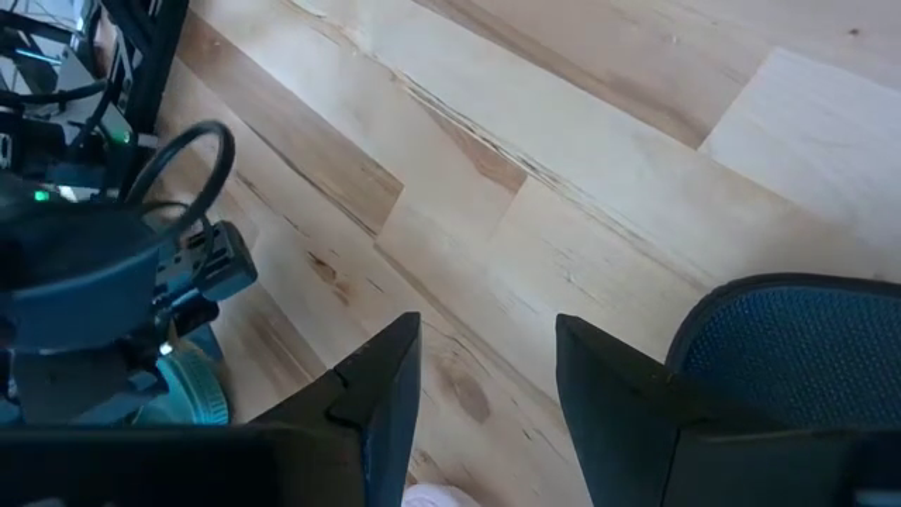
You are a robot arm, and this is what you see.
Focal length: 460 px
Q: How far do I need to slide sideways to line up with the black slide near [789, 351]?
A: right by 9.2 centimetres
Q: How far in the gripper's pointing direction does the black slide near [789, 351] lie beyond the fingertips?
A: 2.4 centimetres
